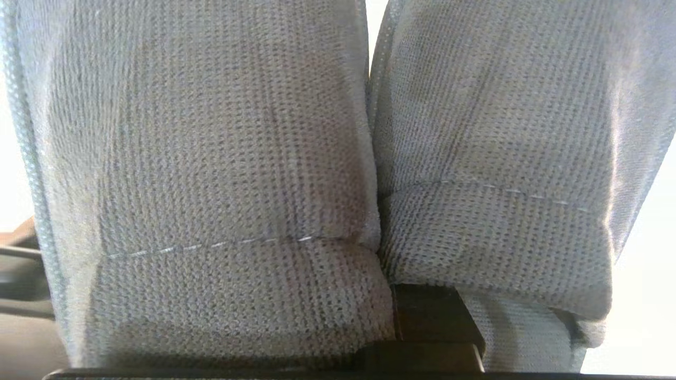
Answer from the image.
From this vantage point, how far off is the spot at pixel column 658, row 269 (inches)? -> Somewhere near 18.8 in.
